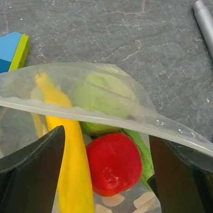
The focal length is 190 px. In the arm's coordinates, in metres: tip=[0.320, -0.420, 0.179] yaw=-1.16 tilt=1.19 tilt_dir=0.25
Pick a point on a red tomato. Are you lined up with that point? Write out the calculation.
Red tomato: pixel (114, 162)
Going straight down, the gripper lands at: (69, 145)
Error right in the image ≈ 0.036 m
Error up in the image ≈ -0.025 m
Image right, in the arm's axes = (cos(yaw), sin(yaw)) = (cos(-1.16), sin(-1.16)) = (0.399, -0.917)
Image up, in the arm's axes = (-sin(yaw), cos(yaw)) = (0.917, 0.399)
Move = error right * image right + error up * image up = 0.036 * (0.399, -0.917) + (-0.025) * (0.917, 0.399) = (-0.009, -0.043) m
Goal = tip + move = (0.320, -0.420) + (-0.009, -0.043) = (0.311, -0.463) m
Distance to move = sqrt((-0.009)^2 + (-0.043)^2) = 0.044 m
Lined up (within 0.02 m)? 0.044 >= 0.02, so no
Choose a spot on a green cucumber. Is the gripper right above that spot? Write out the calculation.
Green cucumber: pixel (141, 153)
Going straight down, the gripper lands at: (69, 145)
Error right in the image ≈ 0.085 m
Error up in the image ≈ -0.013 m
Image right, in the arm's axes = (cos(yaw), sin(yaw)) = (cos(-1.16), sin(-1.16)) = (0.399, -0.917)
Image up, in the arm's axes = (-sin(yaw), cos(yaw)) = (0.917, 0.399)
Move = error right * image right + error up * image up = 0.085 * (0.399, -0.917) + (-0.013) * (0.917, 0.399) = (0.022, -0.083) m
Goal = tip + move = (0.320, -0.420) + (0.022, -0.083) = (0.342, -0.503) m
Distance to move = sqrt(0.022^2 + (-0.083)^2) = 0.086 m
Lined up (within 0.02 m)? 0.086 >= 0.02, so no
